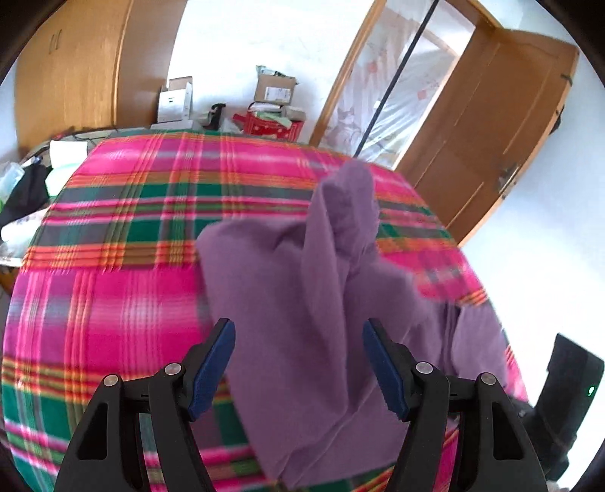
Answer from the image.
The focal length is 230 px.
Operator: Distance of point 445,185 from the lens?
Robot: 116.5 centimeters
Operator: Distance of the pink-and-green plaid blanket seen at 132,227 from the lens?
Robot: 20.9 centimeters
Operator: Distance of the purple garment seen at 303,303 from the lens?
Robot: 19.1 centimeters
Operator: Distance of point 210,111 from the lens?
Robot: 104.4 centimeters
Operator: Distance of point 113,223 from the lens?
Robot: 20.1 centimeters
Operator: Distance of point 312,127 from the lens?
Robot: 125.4 centimeters
